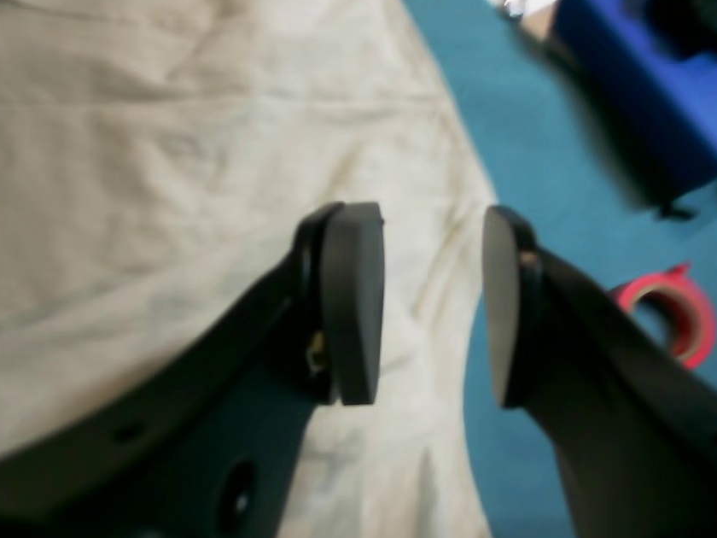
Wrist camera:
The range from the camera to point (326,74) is 23.9 centimeters.
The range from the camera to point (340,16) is 24.4 centimeters.
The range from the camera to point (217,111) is 23.9 centimeters.
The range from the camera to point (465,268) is 21.7 centimeters.
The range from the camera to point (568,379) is 7.5 centimeters.
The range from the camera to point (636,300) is 20.0 centimeters.
